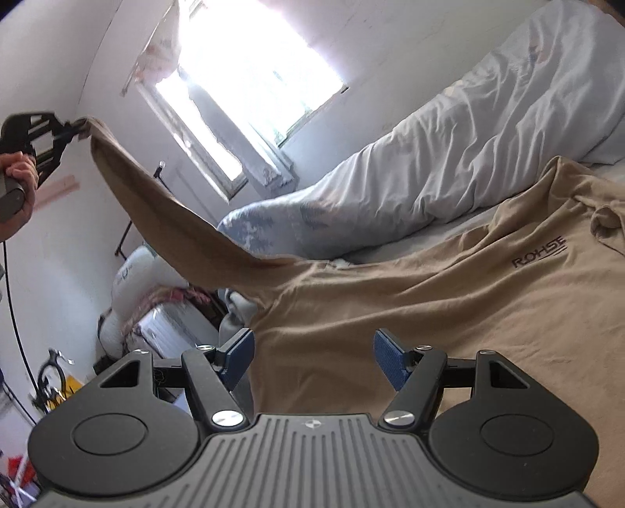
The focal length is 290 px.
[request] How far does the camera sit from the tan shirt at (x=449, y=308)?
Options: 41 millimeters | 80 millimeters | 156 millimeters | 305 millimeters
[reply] 305 millimeters
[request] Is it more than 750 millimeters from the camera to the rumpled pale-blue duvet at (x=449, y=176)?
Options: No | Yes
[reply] No
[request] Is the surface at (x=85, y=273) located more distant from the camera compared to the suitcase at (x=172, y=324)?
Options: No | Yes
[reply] Yes
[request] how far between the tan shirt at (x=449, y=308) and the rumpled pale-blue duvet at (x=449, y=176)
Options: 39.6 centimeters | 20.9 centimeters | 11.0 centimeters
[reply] 39.6 centimeters
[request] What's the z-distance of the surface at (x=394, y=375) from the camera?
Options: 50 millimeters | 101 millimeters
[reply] 101 millimeters
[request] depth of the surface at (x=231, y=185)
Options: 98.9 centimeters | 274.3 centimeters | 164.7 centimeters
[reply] 164.7 centimeters
